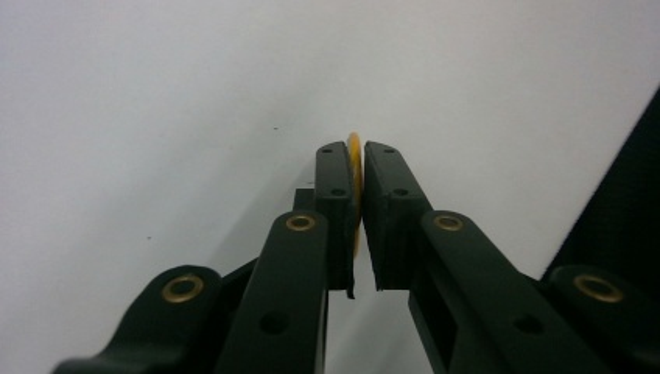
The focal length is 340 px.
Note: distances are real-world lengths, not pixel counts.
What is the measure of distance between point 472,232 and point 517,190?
9.2cm

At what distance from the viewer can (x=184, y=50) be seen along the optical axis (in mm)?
150

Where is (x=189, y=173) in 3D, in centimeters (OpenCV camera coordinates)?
(-5.8, -0.6, 14.0)

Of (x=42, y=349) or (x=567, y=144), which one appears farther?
(x=567, y=144)

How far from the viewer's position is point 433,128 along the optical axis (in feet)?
0.487

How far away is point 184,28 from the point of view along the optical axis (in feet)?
0.500

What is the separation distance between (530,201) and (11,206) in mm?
213

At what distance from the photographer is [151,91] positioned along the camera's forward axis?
0.146m

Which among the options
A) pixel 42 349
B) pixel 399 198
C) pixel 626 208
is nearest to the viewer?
pixel 399 198

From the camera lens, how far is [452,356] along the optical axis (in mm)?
60

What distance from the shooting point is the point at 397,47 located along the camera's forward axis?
15.5 cm

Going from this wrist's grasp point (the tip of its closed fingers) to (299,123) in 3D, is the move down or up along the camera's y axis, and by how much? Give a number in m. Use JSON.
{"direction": "up", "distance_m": 0.029}

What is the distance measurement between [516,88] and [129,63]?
17.4 cm

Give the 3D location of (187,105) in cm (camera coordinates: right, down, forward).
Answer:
(-6.2, -3.5, 14.6)

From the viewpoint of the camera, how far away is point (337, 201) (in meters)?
0.081

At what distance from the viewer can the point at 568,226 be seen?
0.468ft

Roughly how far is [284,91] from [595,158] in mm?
141

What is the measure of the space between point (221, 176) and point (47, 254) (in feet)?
0.241

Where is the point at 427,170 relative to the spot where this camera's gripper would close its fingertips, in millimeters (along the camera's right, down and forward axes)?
(32, -9, 33)

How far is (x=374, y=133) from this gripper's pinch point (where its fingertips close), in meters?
0.044

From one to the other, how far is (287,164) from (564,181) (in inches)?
4.74

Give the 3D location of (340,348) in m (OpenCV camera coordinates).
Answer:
(0.004, 0.062, 0.130)

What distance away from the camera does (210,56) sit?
15.0cm

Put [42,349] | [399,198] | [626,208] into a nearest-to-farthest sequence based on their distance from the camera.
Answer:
[399,198] → [42,349] → [626,208]

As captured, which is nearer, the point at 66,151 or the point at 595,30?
the point at 66,151

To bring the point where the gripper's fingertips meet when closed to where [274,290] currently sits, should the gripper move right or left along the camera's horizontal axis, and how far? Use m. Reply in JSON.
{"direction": "left", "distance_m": 0.019}

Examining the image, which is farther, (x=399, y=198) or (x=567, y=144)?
(x=567, y=144)
